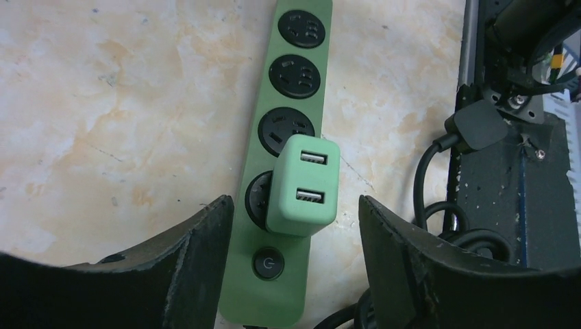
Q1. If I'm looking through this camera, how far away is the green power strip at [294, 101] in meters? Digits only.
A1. 0.199

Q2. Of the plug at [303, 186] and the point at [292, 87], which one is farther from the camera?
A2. point at [292, 87]

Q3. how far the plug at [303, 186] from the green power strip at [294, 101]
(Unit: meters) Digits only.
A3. 0.089

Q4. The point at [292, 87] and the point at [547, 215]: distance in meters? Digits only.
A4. 0.240

